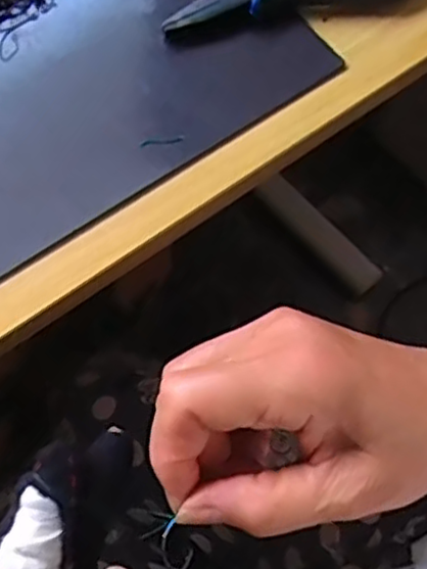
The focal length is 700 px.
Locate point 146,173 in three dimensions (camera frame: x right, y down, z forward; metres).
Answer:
(-0.028, -0.046, 0.287)

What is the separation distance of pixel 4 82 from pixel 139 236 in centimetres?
9.5

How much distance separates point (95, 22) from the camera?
31.5 centimetres

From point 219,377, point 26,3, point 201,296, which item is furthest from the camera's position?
point 201,296

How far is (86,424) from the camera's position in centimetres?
56.1

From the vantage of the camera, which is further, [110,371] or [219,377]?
[110,371]

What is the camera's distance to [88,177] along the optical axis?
0.28 metres

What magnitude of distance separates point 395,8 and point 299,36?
4.7 centimetres

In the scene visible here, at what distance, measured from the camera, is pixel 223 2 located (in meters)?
0.31

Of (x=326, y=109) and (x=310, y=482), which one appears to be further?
(x=326, y=109)

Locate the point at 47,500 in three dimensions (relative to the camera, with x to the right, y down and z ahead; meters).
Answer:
(-0.055, 0.072, 0.231)

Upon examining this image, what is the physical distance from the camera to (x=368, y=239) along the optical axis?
123.8 cm

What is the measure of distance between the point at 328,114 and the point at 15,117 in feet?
0.44

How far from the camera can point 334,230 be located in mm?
1184

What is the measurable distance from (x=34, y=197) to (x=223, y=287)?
86.1 cm

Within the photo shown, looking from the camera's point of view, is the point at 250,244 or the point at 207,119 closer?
the point at 207,119

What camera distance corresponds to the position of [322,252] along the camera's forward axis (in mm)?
1175

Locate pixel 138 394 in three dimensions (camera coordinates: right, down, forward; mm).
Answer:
(-60, 88, 559)

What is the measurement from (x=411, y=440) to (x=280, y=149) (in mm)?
127

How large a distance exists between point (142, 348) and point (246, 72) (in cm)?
82.9

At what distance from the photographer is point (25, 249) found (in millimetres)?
273

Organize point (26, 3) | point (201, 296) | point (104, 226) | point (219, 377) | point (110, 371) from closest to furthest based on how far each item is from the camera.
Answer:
point (219, 377) < point (104, 226) < point (26, 3) < point (110, 371) < point (201, 296)

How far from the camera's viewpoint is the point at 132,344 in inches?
43.33
